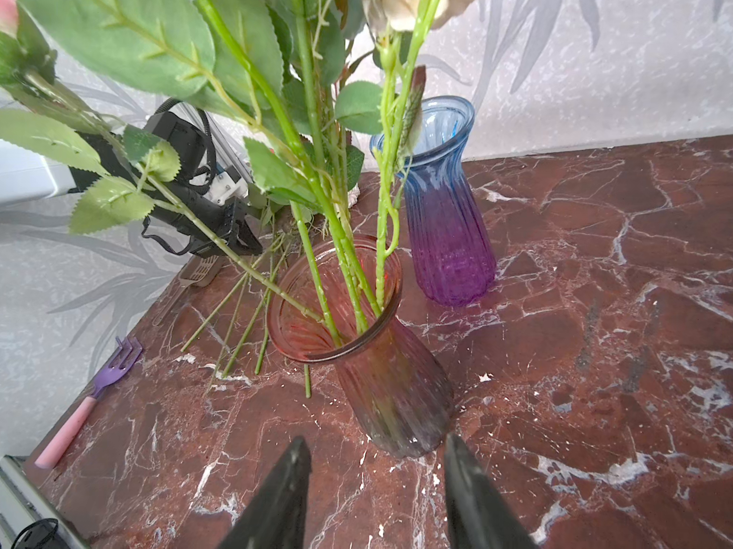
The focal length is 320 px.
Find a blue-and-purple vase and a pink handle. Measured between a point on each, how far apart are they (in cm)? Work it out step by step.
Blue-and-purple vase: pixel (445, 217), depth ≈ 33.8 cm
Pink handle: pixel (86, 407), depth ≈ 55.2 cm
Offset in the image plane ≈ 63.6 cm
Depth offset = 55.2 - 33.8 = 21.4 cm
Distance = √(offset in the image plane² + depth offset²) = √(63.6² + 21.4²) = 67.1 cm
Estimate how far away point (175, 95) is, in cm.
12.2
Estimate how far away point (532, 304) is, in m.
0.393
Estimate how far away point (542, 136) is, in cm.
57.0
